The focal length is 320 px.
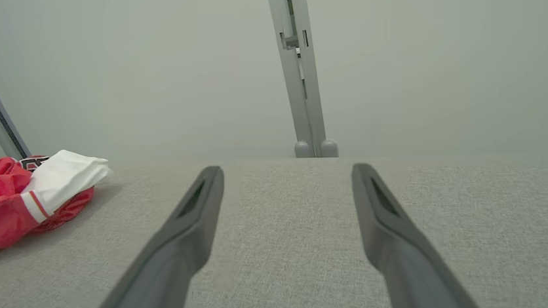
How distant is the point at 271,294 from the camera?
0.255 meters

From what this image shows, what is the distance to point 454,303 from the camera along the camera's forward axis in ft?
0.207

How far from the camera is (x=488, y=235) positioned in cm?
26.4

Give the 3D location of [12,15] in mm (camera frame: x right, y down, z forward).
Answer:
(-728, -387, 868)

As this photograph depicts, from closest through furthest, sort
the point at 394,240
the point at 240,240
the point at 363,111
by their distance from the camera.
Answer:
the point at 394,240 → the point at 240,240 → the point at 363,111

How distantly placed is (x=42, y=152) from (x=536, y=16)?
1410 mm

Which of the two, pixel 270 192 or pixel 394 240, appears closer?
pixel 394 240

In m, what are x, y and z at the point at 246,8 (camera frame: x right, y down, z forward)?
(-0.058, -0.313, 0.688)

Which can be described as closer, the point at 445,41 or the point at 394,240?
the point at 394,240

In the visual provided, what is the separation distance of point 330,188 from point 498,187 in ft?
0.557

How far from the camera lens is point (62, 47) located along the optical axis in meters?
0.873

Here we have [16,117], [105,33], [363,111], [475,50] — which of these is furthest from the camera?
[16,117]

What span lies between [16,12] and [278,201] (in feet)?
3.196

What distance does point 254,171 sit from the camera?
1.494 ft

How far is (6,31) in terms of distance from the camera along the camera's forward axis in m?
0.902

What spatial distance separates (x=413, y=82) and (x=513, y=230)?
0.457 metres

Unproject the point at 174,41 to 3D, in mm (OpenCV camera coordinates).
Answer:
(-241, -272, 774)

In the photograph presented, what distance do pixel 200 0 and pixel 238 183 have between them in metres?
0.487

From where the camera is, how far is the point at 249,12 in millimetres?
691

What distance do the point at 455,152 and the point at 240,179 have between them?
517 mm

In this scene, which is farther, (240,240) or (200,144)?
(200,144)

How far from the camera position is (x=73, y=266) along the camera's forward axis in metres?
0.339

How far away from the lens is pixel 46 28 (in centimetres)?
85.9
